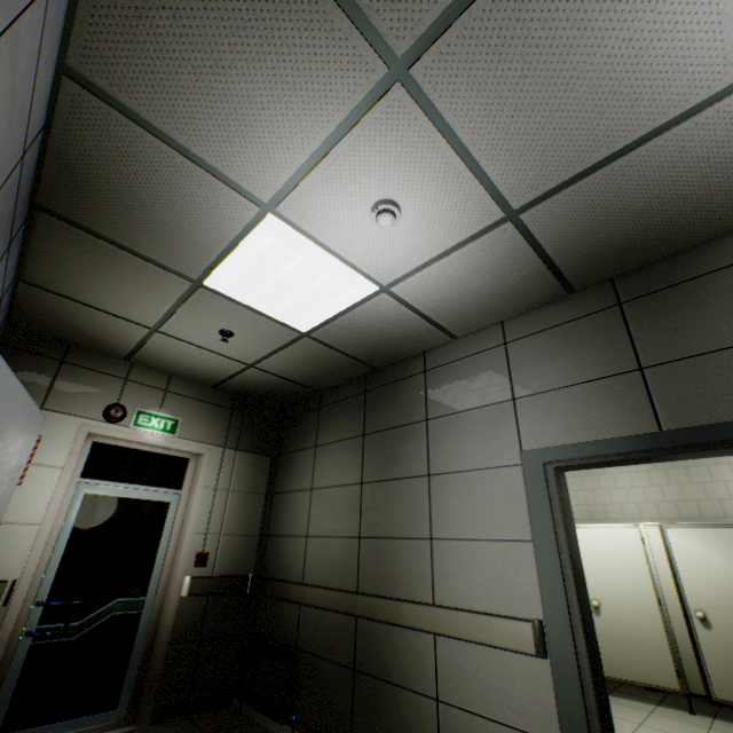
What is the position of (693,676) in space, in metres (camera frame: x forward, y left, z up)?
(4.18, -3.73, -3.54)

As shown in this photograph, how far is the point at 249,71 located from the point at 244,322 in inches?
79.5

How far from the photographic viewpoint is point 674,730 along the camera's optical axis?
370cm

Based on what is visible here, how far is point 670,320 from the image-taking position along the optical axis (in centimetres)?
224

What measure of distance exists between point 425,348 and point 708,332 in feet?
6.61

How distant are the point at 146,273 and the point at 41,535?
2.54 meters

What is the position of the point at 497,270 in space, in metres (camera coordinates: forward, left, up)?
(2.54, -0.91, 0.66)

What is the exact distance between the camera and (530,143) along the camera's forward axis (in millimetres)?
1740

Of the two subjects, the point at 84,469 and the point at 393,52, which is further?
the point at 84,469

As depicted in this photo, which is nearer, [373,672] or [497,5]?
[497,5]

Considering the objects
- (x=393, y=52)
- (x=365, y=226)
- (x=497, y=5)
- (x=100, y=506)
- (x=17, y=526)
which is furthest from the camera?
(x=100, y=506)

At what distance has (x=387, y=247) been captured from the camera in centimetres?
238

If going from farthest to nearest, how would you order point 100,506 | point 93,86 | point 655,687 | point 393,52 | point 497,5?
point 655,687 → point 100,506 → point 93,86 → point 393,52 → point 497,5

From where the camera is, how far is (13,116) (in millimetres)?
1339

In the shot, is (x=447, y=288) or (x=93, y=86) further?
(x=447, y=288)

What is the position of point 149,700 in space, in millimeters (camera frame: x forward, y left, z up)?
(3396, 2011, -3094)

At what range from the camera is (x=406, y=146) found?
1773 millimetres

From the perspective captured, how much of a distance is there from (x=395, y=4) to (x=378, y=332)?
2.25 metres

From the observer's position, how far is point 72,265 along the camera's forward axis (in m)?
2.65

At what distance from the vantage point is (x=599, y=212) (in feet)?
6.80

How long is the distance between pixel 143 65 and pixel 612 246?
2629mm

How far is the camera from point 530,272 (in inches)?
99.7

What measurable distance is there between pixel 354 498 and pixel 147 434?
7.86ft
